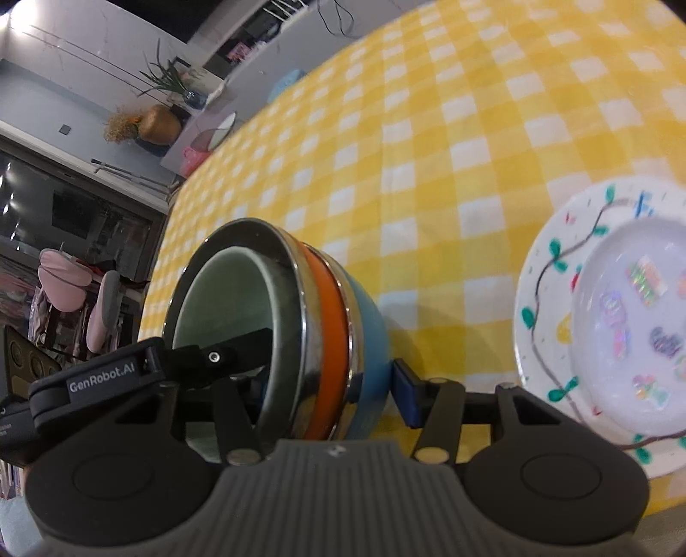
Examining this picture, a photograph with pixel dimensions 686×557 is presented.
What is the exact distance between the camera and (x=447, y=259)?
204mm

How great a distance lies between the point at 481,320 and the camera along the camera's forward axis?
6.90 inches

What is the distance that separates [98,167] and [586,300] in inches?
114.69

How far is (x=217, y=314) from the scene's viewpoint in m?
0.197

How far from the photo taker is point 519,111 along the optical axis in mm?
193

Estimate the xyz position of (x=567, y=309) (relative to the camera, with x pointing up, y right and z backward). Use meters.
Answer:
(-0.011, 0.121, -0.139)

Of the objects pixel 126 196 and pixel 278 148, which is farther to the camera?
pixel 126 196

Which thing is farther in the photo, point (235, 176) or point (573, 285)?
point (235, 176)

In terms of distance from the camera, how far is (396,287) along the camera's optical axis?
0.224 metres

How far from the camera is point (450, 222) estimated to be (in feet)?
0.688

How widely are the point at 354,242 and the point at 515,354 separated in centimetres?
16.1

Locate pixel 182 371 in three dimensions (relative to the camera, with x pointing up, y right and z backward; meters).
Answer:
(-0.043, -0.083, -0.151)

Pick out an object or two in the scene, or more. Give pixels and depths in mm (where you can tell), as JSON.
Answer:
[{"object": "clear dish", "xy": [634, 325]}, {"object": "steel bowl", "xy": [274, 239]}, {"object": "orange bowl", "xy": [330, 342], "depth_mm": 111}, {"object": "painted plate", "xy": [553, 300], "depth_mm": 144}]

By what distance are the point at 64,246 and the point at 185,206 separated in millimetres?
2883

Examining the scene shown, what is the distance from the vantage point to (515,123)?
7.63 inches

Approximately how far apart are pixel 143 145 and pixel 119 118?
0.345 metres

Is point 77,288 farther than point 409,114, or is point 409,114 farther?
point 77,288

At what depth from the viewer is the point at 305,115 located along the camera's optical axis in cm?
41.4
